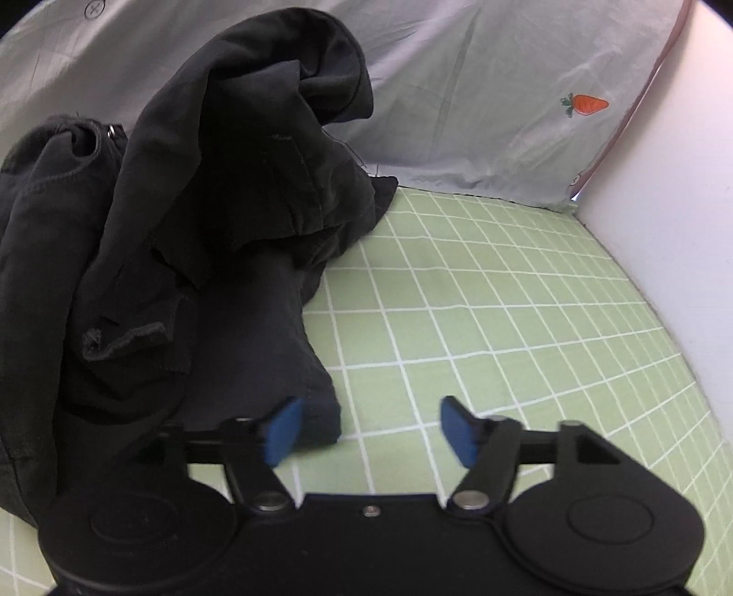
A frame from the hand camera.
Tell me how far into the scene the point at (413, 349) sits, measured from the camera. Measure in inches.
=> 9.7 inches.
How far away does the point at (431, 567) sit from the point where this was shot (inches)?
=> 1.5 inches.
In this picture, how far from the camera is the point at (172, 432) (inches)?
=> 3.1 inches.
